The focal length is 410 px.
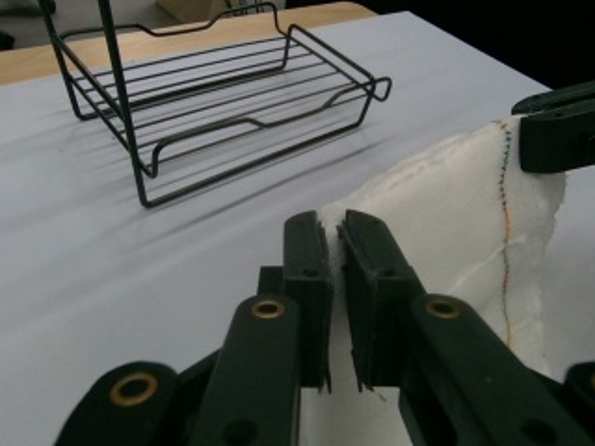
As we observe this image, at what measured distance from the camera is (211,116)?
326 millimetres

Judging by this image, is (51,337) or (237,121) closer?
(51,337)

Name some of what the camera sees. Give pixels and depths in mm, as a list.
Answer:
- fabric (454, 223): 139 mm

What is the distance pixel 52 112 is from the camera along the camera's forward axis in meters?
0.296

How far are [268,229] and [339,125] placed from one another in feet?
0.461

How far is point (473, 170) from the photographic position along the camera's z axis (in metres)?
0.142

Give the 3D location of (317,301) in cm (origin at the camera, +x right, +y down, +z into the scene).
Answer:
(0.4, 1.5, 7.9)

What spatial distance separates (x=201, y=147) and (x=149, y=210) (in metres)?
0.072

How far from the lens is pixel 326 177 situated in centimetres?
29.9

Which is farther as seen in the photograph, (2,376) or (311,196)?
(311,196)

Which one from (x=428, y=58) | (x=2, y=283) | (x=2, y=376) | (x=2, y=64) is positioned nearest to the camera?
(x=2, y=376)

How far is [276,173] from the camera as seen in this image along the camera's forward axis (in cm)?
29.3

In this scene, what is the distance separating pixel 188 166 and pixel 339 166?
11.2 centimetres

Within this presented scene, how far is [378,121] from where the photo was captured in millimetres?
363

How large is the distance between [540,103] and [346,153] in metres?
0.171

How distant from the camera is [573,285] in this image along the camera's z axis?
10.44 inches

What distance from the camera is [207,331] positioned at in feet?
0.662

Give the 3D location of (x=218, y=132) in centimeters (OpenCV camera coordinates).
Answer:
(-6.2, -7.0, 31.4)
